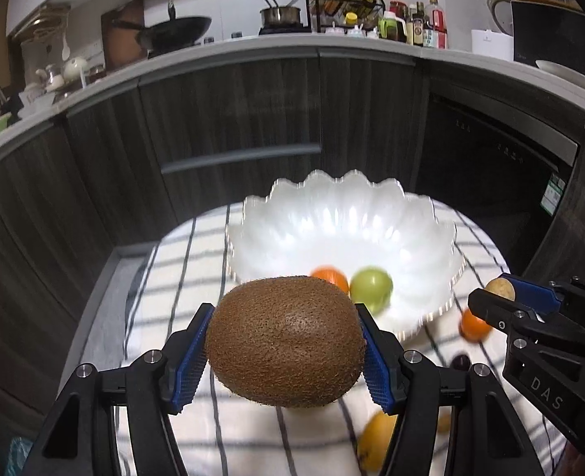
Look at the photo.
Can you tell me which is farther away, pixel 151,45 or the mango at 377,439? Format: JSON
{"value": "pixel 151,45"}
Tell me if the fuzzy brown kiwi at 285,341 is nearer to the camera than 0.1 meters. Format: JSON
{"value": true}
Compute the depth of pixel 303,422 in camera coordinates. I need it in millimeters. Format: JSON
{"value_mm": 185}
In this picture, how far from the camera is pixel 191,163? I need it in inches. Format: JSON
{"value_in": 32.3}
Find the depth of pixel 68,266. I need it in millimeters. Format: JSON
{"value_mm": 655}
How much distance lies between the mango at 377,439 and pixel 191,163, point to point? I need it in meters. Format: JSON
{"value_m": 0.906}
